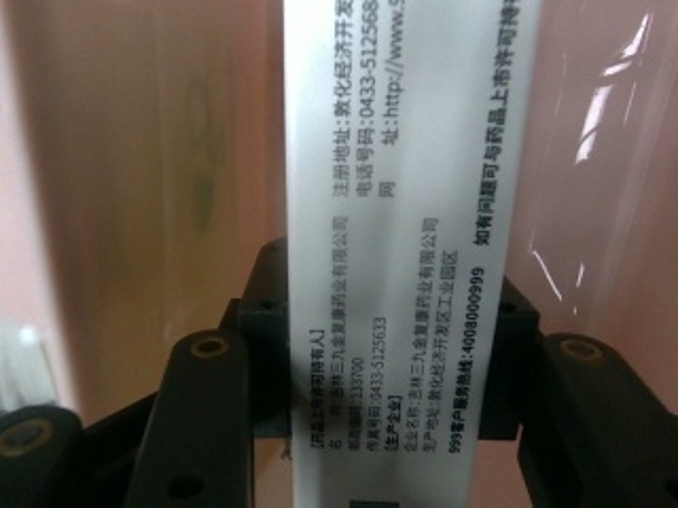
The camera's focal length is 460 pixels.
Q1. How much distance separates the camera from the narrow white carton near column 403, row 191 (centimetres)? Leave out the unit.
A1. 6.5

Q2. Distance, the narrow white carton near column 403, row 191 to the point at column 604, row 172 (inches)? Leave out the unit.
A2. 5.6

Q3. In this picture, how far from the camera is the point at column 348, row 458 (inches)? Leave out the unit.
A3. 3.2

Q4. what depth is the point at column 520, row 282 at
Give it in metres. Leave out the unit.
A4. 0.192

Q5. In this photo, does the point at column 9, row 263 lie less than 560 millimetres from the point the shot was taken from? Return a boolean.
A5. true

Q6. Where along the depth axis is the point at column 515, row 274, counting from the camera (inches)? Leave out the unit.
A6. 7.5

